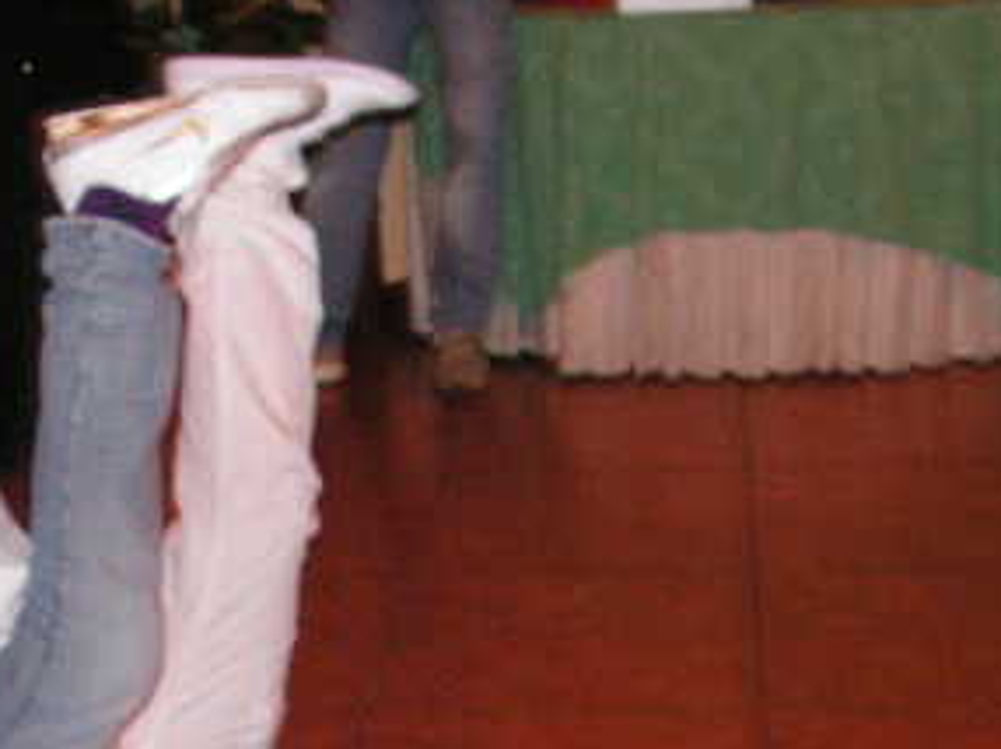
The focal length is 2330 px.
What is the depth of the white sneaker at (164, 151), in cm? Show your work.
Edges: (43, 160), (318, 109)
Actual size parallel to the image plane ≈ 24.3 cm
Size in the image = sqrt((318 - 43)^2 + (160 - 109)^2) = 280 px
Distance from the camera = focal length * actual size / size in the image = 2330 * 24.3 / 280 = 202.2 cm
